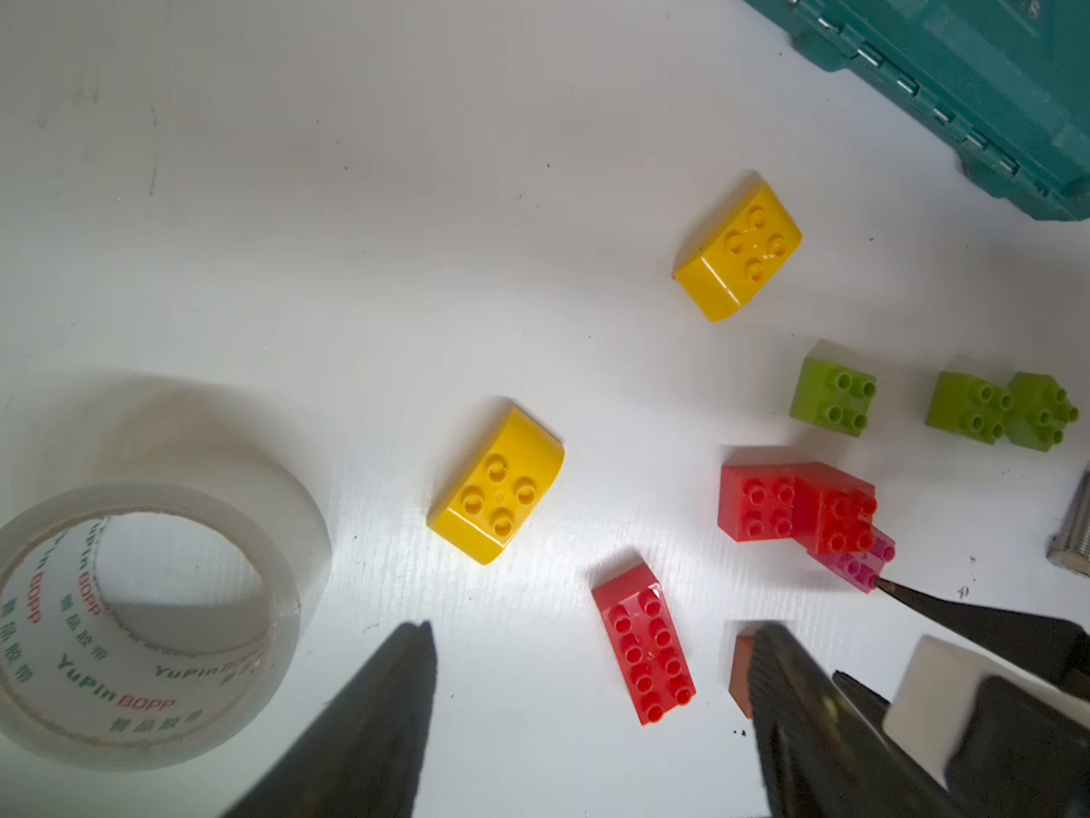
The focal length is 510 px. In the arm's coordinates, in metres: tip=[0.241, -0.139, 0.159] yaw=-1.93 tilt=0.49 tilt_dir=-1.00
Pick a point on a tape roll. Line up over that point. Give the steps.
Tape roll: pixel (115, 699)
Spot straight below the gripper: (505, 467)
Error right in the image ≈ -0.140 m
Error up in the image ≈ -0.066 m
Image right, in the arm's axes = (cos(yaw), sin(yaw)) = (cos(-1.93), sin(-1.93)) = (-0.352, -0.936)
Image up, in the arm's axes = (-sin(yaw), cos(yaw)) = (0.936, -0.352)
Move = error right × image right + error up × image up = -0.140 × (-0.352, -0.936) + (-0.066) × (0.936, -0.352) = (-0.012, 0.154) m
Goal = tip + move = (0.241, -0.139) + (-0.012, 0.154) = (0.229, 0.015) m
Distance to move = √((-0.012)² + 0.154²) = 0.154 m
Lined up already (within 0.02 m)? 0.154 ≥ 0.02, so no
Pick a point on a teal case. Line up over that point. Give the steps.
Teal case: pixel (1035, 27)
Spot straight below the gripper: (505, 467)
Error right in the image ≈ 0.230 m
Error up in the image ≈ 0.177 m
Image right, in the arm's axes = (cos(yaw), sin(yaw)) = (cos(-1.93), sin(-1.93)) = (-0.352, -0.936)
Image up, in the arm's axes = (-sin(yaw), cos(yaw)) = (0.936, -0.352)
Move = error right × image right + error up × image up = 0.230 × (-0.352, -0.936) + 0.177 × (0.936, -0.352) = (0.085, -0.278) m
Goal = tip + move = (0.241, -0.139) + (0.085, -0.278) = (0.326, -0.417) m
Distance to move = √(0.085² + (-0.278)²) = 0.291 m
Lined up already (within 0.02 m)? 0.291 ≥ 0.02, so no
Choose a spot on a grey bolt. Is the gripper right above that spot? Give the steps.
Grey bolt: pixel (1070, 551)
Spot straight below the gripper: (505, 467)
Error right in the image ≈ 0.359 m
Error up in the image ≈ -0.084 m
Image right, in the arm's axes = (cos(yaw), sin(yaw)) = (cos(-1.93), sin(-1.93)) = (-0.352, -0.936)
Image up, in the arm's axes = (-sin(yaw), cos(yaw)) = (0.936, -0.352)
Move = error right × image right + error up × image up = 0.359 × (-0.352, -0.936) + (-0.084) × (0.936, -0.352) = (-0.205, -0.306) m
Goal = tip + move = (0.241, -0.139) + (-0.205, -0.306) = (0.036, -0.445) m
Distance to move = √((-0.205)² + (-0.306)²) = 0.368 m
Lined up (within 0.02 m)? 0.368 ≥ 0.02, so no
